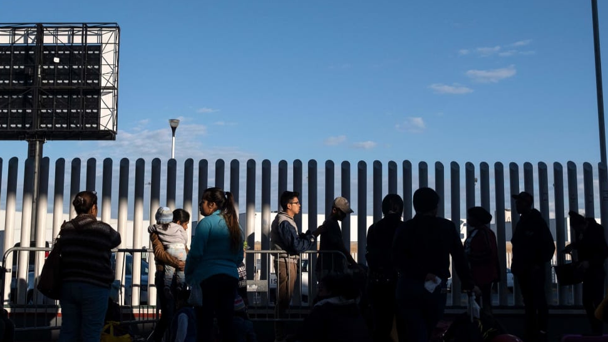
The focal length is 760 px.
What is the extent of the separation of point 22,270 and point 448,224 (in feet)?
23.3

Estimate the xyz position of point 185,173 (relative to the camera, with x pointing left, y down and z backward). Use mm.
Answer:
(1780, 43, -11473)

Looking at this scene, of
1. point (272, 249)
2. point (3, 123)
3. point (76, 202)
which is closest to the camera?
point (76, 202)

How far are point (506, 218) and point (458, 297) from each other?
1.78 meters

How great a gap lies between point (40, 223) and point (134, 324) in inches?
92.2

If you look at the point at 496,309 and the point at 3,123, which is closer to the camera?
the point at 496,309

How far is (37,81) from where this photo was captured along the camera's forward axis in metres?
24.0

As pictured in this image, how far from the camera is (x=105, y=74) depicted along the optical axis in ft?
79.9

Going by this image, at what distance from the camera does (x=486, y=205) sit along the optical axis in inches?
461

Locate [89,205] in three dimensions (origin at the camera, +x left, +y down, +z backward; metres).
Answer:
(1.88, 0.30, -6.67)

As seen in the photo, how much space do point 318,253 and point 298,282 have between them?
0.68m

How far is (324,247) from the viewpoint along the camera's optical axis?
9893 millimetres

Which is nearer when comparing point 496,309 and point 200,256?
point 200,256

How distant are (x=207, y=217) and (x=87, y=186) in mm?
5215

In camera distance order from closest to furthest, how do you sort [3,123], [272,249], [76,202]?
1. [76,202]
2. [272,249]
3. [3,123]

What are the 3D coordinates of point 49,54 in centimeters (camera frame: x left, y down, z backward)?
(811, -371, -2428)

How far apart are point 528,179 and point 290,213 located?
178 inches

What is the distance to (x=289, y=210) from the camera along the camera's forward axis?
927 cm

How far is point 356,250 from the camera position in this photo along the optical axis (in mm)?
13521

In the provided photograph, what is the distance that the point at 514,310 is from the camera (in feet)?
37.3

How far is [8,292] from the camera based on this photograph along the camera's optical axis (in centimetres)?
1118

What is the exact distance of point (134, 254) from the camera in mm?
10659

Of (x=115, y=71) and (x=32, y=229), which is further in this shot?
(x=115, y=71)
